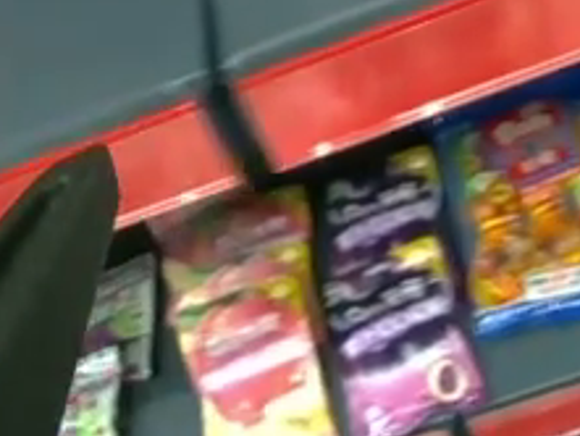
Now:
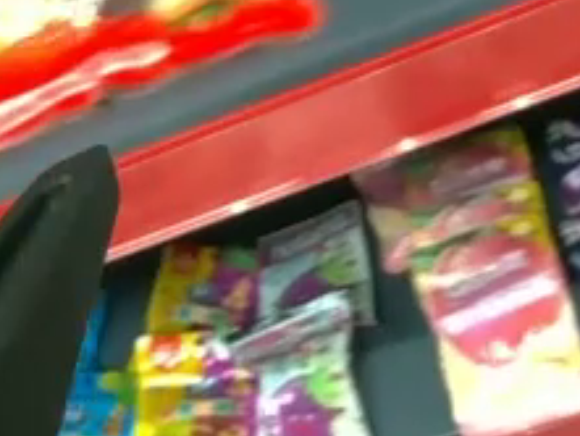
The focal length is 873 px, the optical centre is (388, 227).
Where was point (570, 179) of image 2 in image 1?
[340, 241]
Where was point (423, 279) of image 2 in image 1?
[188, 338]
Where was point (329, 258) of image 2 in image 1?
[120, 309]
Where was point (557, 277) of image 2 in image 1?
[311, 339]
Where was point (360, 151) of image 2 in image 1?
out of view
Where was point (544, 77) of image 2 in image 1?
hidden
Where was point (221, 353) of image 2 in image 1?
hidden
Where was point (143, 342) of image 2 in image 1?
out of view
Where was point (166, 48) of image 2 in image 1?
out of view
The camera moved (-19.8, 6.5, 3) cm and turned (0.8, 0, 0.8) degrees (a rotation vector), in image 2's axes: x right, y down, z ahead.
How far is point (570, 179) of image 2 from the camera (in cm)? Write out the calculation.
Same point in image 1: (340, 241)
Lens distortion: small
Corrected for the turn = (340, 241) rotated by (-0.8, 0, -0.8) degrees = (340, 254)
Shift in x = 340 - 570 = -230 px
Pixels from centre = 340 - 388 = -48 px
Depth = (focal length * move right - pixels from centre * move ahead) / shift = (873 * (-19.8) - (-48) * 3) / (-230) = (-17285.4 - (-144)) / (-230) = -17141.4 / (-230) = 74.5 cm
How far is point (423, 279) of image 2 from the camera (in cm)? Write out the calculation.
Same point in image 1: (188, 338)
Lens distortion: small
Corrected for the turn = (188, 338) rotated by (-0.8, 0, -0.8) degrees = (189, 353)
Shift in x = 189 - 423 = -234 px
Pixels from centre = 189 - 388 = -199 px
Depth = (focal length * move right - pixels from centre * move ahead) / shift = (873 * (-19.8) - (-199) * 3) / (-234) = (-17285.4 - (-597)) / (-234) = -16688.4 / (-234) = 71.3 cm
